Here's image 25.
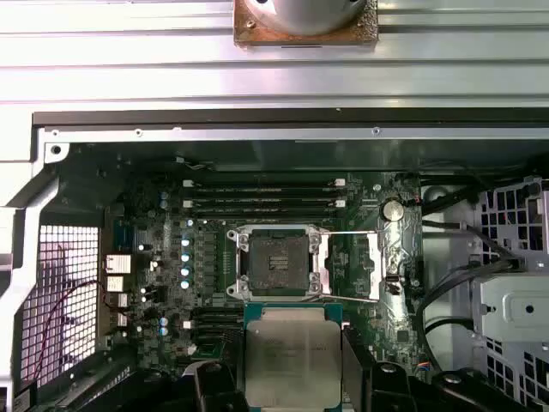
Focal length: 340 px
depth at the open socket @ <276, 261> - 34 cm
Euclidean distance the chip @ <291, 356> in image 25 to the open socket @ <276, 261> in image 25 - 18 cm
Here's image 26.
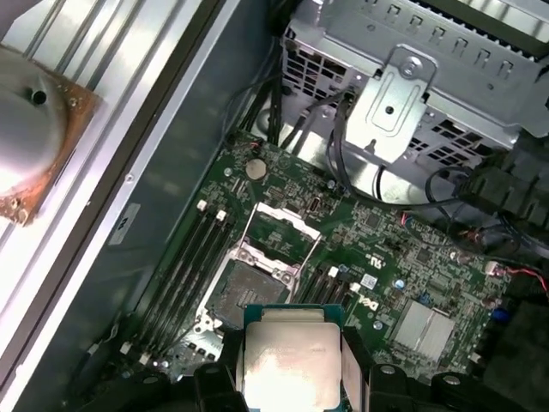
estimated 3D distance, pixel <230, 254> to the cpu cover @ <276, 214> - 7 cm
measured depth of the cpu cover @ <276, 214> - 28 cm
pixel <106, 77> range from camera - 36 cm
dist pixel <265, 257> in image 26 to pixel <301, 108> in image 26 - 16 cm
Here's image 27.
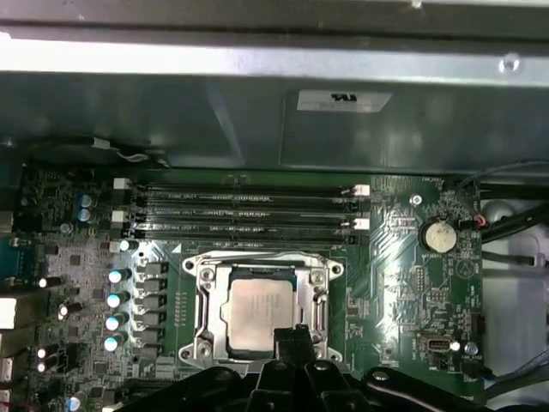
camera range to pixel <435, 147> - 17 cm
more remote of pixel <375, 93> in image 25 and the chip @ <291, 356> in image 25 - Pixel <375, 93> in image 25
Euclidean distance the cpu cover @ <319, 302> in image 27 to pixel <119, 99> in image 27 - 16 cm
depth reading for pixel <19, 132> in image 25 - 20 cm
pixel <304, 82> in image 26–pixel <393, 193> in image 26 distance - 14 cm
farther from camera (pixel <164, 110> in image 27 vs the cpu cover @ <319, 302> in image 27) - The cpu cover @ <319, 302> in image 27
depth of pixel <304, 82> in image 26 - 32 cm
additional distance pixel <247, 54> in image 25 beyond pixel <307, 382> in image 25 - 22 cm
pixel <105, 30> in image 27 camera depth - 8 cm
